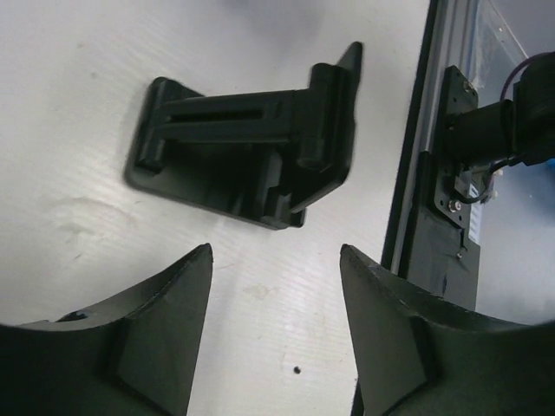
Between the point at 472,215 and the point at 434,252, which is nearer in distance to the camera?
the point at 434,252

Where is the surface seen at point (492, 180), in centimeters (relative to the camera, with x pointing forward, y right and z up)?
(45.9, 29.0, 4.5)

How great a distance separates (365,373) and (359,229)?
0.198m

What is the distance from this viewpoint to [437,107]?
399 mm

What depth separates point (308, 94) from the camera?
151 millimetres

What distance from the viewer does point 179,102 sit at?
17.9 centimetres

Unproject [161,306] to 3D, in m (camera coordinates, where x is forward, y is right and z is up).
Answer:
(0.088, -0.030, -0.024)

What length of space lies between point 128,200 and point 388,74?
291mm

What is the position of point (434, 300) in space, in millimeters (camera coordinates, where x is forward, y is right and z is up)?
(87, 40, -22)

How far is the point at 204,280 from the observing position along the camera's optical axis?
136 mm

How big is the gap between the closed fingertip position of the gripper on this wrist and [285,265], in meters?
0.100

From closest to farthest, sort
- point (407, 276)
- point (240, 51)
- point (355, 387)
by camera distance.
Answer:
point (240, 51) < point (355, 387) < point (407, 276)

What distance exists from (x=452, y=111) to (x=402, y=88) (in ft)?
0.270

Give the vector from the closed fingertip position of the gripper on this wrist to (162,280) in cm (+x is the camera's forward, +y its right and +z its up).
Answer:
(-4.9, -3.3, -0.3)

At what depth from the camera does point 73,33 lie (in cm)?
18.2

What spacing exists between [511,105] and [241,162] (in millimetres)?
297

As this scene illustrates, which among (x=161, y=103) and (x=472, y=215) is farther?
(x=472, y=215)

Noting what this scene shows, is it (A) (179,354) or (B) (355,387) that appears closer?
(A) (179,354)

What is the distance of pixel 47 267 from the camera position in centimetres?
16.3

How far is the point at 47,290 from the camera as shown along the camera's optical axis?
0.532 feet

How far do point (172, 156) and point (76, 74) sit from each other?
0.065 metres

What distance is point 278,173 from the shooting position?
227 millimetres

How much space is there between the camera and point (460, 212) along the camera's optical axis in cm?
38.8

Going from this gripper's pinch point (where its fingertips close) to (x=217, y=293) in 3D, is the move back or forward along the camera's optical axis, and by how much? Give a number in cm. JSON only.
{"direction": "forward", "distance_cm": 6.4}

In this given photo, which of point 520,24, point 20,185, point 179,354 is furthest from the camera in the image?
point 520,24

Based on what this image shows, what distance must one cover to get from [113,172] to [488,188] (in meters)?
0.450

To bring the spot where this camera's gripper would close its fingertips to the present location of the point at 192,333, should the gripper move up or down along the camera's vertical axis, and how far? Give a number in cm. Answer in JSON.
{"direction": "down", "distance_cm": 2.4}
